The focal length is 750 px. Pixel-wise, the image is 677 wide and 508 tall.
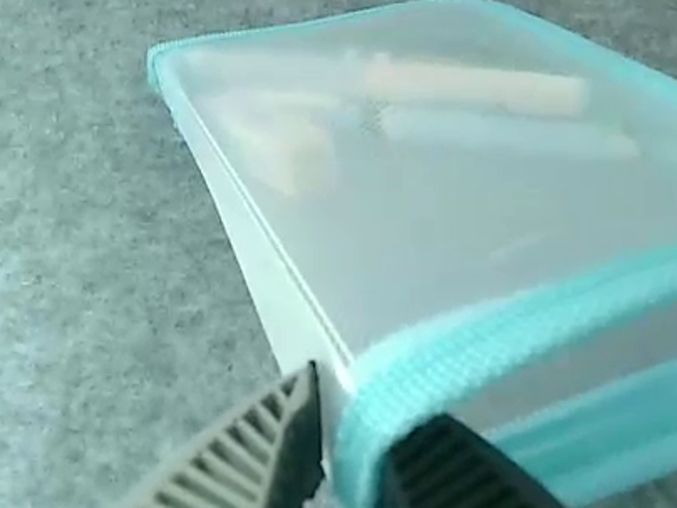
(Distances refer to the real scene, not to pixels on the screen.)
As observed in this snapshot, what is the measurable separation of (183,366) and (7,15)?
16.3 centimetres

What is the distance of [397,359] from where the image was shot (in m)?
0.109

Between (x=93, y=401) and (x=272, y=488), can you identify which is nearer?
(x=272, y=488)

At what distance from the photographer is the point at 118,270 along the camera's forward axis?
24.1 centimetres

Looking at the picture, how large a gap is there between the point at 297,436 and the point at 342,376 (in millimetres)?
12

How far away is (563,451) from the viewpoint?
124mm

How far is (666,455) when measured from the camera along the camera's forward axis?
12.6cm

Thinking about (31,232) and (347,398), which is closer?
(347,398)

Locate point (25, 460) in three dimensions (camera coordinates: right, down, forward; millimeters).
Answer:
(-86, 57, 216)

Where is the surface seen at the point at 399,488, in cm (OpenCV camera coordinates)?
(0.8, 3.0, 9.7)

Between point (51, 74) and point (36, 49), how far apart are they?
14mm

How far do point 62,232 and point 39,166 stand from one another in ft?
0.093

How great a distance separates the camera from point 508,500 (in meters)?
0.091

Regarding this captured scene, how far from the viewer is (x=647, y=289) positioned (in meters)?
0.109

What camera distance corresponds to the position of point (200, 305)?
0.760 ft

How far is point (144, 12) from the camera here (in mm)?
296
